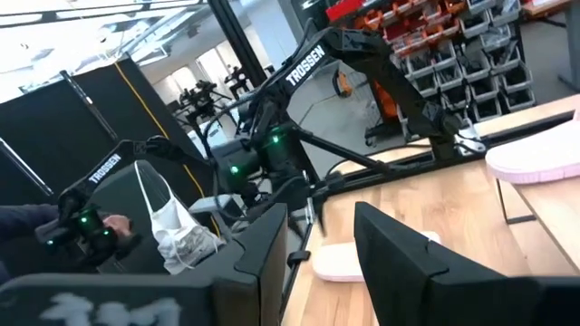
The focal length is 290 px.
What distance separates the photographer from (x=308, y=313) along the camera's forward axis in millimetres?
558

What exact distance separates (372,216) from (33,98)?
260.4cm

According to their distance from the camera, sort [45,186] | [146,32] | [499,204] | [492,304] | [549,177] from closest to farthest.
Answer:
[492,304], [549,177], [499,204], [45,186], [146,32]

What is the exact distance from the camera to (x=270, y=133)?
48.3 centimetres

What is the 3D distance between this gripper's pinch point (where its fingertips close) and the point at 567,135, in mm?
437

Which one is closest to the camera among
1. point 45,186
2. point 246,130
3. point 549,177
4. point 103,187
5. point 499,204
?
point 549,177

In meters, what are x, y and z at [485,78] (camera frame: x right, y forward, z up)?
(1.465, 2.183, 0.652)

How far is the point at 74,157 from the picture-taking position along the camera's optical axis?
2049 mm

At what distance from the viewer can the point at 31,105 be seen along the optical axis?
1.935m

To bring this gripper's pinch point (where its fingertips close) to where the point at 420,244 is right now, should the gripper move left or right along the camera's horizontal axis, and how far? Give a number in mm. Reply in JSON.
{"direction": "right", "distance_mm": 21}

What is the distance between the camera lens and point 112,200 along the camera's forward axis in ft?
4.777

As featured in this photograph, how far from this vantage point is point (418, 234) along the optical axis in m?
0.076

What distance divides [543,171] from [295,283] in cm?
48.9

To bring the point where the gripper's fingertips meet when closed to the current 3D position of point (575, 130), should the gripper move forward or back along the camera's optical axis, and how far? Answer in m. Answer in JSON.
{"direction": "forward", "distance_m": 0.261}

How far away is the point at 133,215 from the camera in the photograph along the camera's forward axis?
1493 mm

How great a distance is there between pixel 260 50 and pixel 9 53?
3.732 metres

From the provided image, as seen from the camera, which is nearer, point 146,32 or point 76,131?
point 76,131

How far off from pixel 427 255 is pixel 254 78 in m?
0.733

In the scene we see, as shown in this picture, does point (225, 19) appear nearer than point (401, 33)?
Yes

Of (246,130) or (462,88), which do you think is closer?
(246,130)

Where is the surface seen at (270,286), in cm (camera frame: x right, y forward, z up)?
(-0.5, 7.1, -3.0)

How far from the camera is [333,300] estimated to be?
558 mm

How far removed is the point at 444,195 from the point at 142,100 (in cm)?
250.4

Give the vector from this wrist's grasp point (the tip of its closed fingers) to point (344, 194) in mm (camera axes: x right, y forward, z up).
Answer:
(149, 761, -70)

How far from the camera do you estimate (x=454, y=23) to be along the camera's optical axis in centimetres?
205.4

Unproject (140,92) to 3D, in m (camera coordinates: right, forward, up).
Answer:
(-1.279, 2.473, 0.612)

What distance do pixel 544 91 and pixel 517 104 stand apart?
37.5 centimetres
